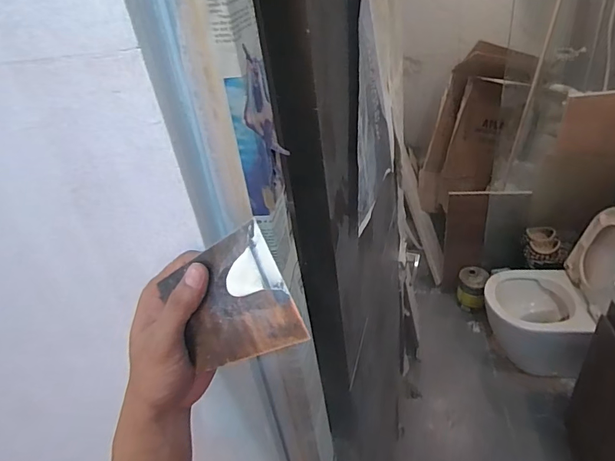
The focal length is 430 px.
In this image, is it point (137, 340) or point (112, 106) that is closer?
point (112, 106)

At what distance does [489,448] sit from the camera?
1.752 meters

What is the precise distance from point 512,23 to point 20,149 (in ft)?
8.154

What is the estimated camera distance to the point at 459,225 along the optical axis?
214.6cm

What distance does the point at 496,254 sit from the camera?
214.0 cm

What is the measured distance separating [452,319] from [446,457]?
66.1 centimetres

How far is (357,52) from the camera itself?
0.518 m

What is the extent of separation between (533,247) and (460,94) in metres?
0.884

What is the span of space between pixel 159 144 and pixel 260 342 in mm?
165

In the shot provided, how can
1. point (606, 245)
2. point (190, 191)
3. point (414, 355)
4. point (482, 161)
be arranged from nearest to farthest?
point (190, 191) < point (606, 245) < point (414, 355) < point (482, 161)

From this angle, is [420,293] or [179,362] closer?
[179,362]

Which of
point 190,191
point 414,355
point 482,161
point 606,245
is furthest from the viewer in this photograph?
point 482,161

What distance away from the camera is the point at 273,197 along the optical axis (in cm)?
38.2

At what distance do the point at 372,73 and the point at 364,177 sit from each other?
14.7 centimetres

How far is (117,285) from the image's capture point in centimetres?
40.1

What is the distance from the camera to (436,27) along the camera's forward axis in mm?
2351

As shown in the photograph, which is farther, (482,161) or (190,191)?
(482,161)

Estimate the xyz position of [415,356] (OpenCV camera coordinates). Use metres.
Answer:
(0.509, 0.588, 2.037)

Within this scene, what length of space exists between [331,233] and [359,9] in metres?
0.280

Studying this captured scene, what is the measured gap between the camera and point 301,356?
0.500m

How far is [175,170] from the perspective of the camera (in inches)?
12.50

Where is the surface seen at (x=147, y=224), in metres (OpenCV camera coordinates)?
(-0.130, -0.005, 0.354)

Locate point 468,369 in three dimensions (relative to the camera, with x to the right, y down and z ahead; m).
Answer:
(0.751, 0.645, 2.011)
